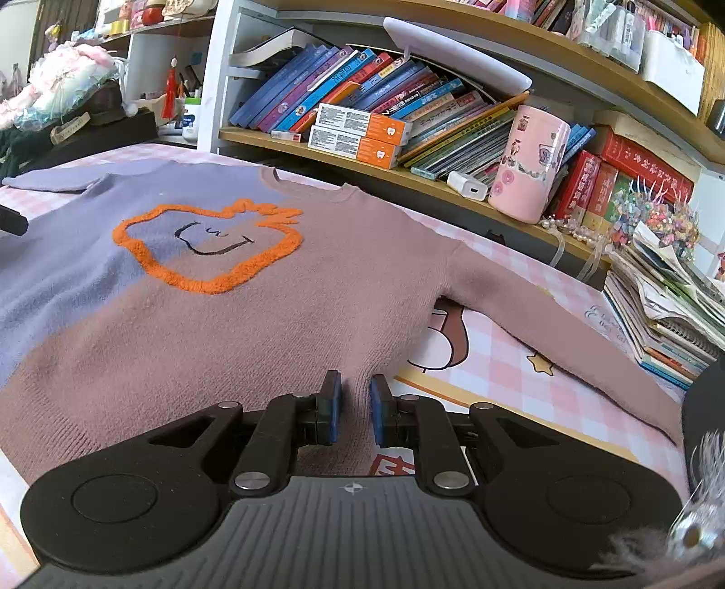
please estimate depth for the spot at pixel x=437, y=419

0.081 meters

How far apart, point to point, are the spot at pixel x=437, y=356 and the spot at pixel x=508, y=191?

0.325 meters

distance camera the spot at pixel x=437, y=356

0.212 meters

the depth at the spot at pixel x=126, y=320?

0.155 meters

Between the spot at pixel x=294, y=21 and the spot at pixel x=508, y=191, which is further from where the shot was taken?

the spot at pixel x=294, y=21

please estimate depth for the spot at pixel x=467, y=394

0.190 meters

